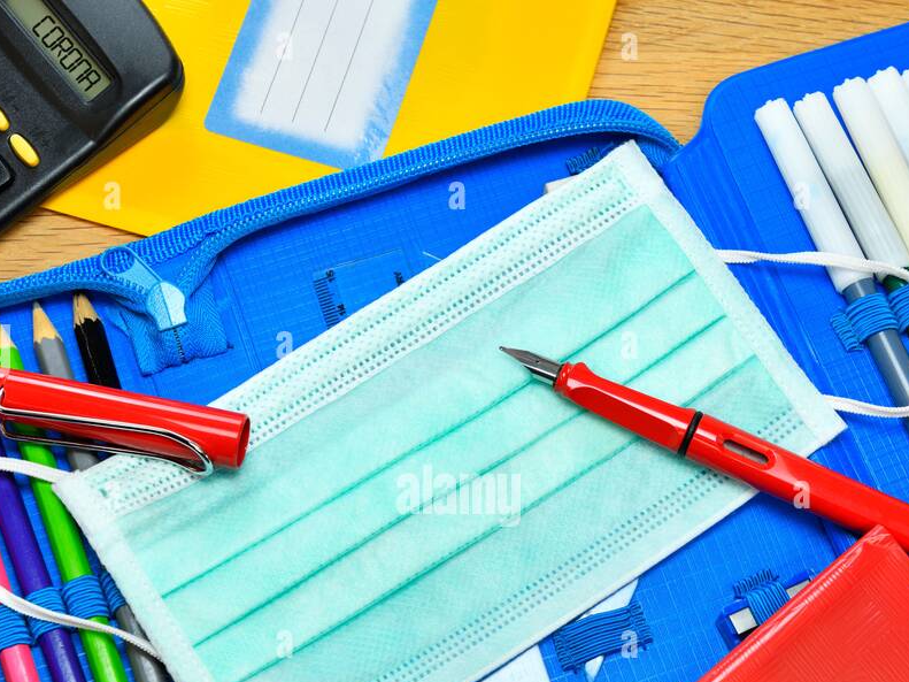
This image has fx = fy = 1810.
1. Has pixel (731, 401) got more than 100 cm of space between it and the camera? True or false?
False
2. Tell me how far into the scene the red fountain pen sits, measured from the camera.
46.8 cm
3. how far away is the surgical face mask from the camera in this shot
46.6 cm
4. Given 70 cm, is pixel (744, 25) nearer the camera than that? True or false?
True
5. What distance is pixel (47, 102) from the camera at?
49.5 cm
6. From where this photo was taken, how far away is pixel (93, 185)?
50.7 cm
